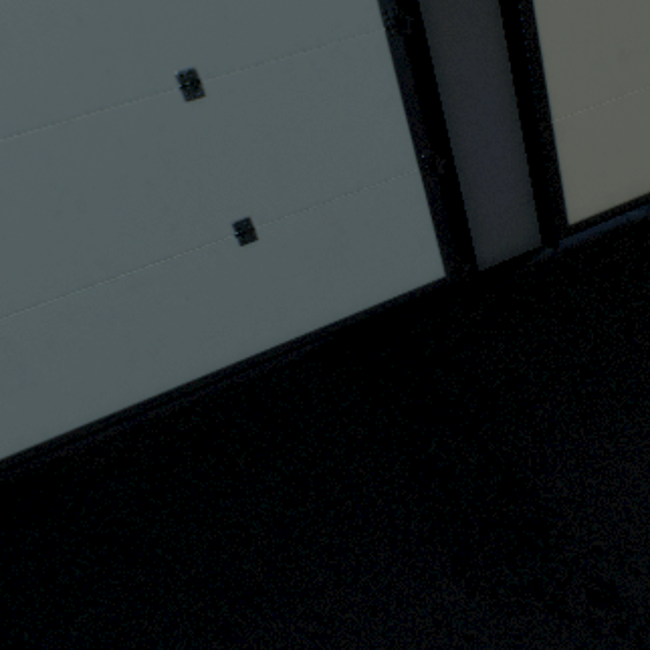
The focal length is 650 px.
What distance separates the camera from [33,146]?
2044 millimetres

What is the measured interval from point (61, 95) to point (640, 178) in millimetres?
2275

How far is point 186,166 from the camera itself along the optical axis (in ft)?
7.13

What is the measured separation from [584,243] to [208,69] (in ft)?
5.29

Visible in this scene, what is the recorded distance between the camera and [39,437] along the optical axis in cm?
240

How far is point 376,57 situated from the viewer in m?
2.18

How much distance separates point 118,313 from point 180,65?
853 millimetres

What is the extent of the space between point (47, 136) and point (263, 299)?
2.85 ft

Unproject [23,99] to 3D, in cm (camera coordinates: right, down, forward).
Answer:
(-88, -68, 199)

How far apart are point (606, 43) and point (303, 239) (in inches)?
56.9

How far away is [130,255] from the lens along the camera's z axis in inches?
88.2

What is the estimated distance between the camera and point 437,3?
2.18 m

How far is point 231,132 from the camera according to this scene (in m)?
2.16

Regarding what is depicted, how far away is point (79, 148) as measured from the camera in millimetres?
2077

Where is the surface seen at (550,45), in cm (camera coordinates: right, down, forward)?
(87, -109, 232)

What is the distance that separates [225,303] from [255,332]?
6.3 inches

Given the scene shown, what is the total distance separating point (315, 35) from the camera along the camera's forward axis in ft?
6.91

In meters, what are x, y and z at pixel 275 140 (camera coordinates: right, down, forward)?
(-0.16, -0.64, 2.21)
